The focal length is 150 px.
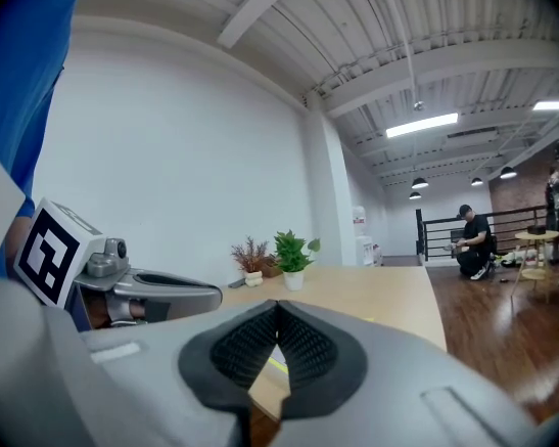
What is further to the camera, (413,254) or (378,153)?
(413,254)

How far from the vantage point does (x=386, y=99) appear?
179.0cm

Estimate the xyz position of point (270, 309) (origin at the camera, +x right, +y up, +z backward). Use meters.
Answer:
(-0.006, -0.058, -0.095)

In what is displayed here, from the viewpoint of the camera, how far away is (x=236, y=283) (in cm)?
84.6

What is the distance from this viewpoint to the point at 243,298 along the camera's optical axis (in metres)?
0.65

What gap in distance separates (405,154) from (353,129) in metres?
2.36

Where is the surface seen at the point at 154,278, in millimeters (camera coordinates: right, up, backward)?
(-137, -60, -135)

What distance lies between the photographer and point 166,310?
4.01 inches

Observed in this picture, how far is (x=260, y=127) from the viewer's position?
125.5cm

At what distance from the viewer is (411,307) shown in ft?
1.21

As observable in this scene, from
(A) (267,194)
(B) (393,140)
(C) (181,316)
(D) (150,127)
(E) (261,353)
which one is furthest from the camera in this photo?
(B) (393,140)

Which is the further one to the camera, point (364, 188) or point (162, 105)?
point (364, 188)

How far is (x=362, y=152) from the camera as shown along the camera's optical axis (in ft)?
10.64

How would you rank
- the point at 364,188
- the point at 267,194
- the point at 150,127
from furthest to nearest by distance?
the point at 364,188 > the point at 267,194 > the point at 150,127

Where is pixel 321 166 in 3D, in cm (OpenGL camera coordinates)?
(49.2, 67.3, -171.0)

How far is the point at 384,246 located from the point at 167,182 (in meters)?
5.81

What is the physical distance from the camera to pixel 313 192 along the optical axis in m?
1.75

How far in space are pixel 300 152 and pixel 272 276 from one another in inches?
54.93

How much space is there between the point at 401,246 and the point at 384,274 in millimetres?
5063

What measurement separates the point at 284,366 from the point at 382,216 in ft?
18.87

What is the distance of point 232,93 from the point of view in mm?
1058

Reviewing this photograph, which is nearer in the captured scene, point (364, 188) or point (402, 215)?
point (364, 188)

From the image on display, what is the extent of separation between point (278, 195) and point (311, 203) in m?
0.52
